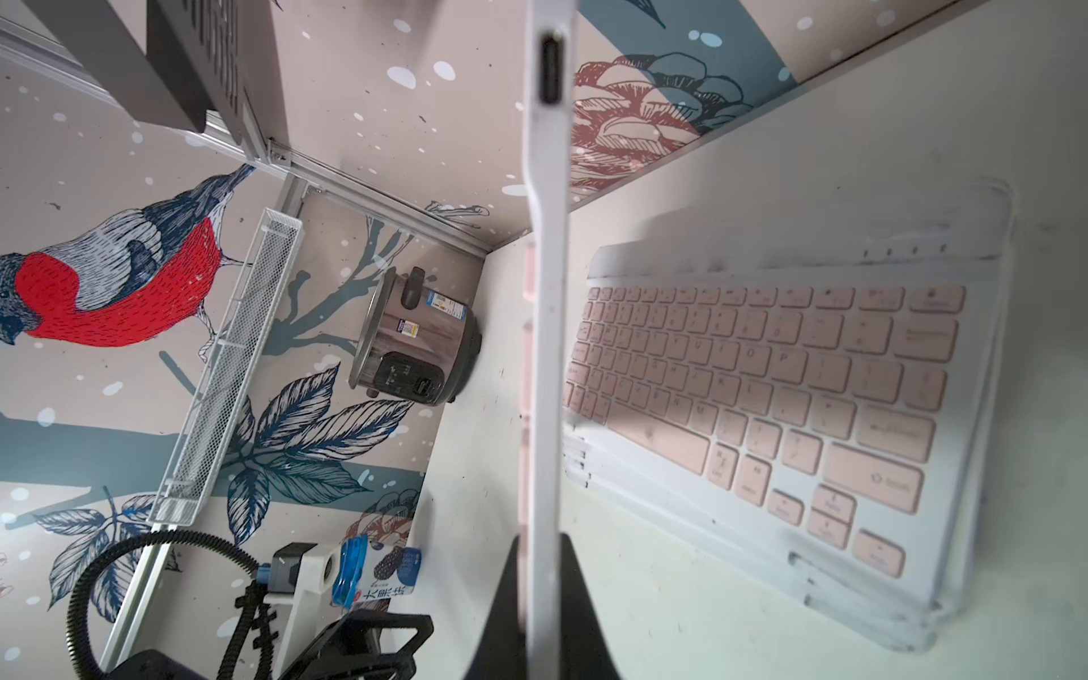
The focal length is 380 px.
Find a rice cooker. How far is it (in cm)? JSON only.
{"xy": [421, 338], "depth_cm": 60.1}
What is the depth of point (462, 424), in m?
0.640
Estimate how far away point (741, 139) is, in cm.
29.1
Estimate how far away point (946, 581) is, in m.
0.130
